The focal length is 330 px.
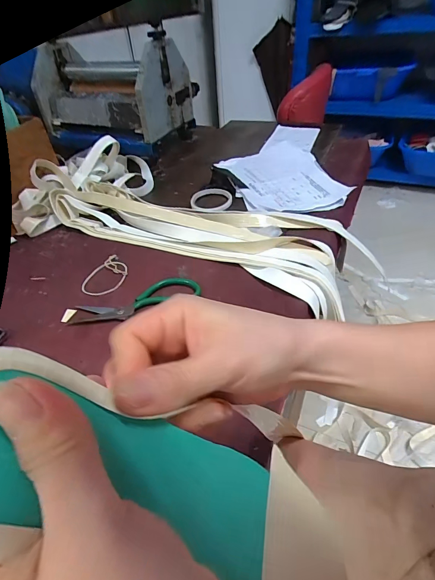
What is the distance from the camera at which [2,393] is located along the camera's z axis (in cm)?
10.5

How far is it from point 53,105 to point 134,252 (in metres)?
0.638

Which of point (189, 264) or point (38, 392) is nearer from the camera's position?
point (38, 392)

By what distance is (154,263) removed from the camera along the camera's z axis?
0.575 m

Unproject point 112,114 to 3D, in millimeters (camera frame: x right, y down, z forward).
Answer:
(-269, -449, 853)

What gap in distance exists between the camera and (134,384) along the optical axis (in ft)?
0.480

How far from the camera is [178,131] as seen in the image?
0.950m

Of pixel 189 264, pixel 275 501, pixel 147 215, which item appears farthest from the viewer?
pixel 147 215

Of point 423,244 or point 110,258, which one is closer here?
point 110,258

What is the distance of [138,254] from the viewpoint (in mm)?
599

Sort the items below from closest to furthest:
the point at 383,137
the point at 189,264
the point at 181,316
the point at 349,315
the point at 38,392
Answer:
the point at 38,392 → the point at 181,316 → the point at 189,264 → the point at 349,315 → the point at 383,137

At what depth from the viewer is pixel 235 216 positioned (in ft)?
2.047

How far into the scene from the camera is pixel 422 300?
1.384 metres

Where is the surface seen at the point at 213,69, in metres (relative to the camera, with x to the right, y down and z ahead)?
(-0.025, -1.406, 2.123)

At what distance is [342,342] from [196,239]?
0.426m

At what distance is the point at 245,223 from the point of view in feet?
2.028

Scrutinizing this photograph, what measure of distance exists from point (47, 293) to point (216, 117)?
238.9 cm

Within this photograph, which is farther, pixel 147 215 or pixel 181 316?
pixel 147 215

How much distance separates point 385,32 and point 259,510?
7.308ft

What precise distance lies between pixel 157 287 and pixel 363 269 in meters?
1.246

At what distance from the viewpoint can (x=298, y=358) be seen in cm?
19.0

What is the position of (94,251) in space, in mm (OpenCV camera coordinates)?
(-228, -72, 613)

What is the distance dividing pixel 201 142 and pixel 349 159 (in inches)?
16.60
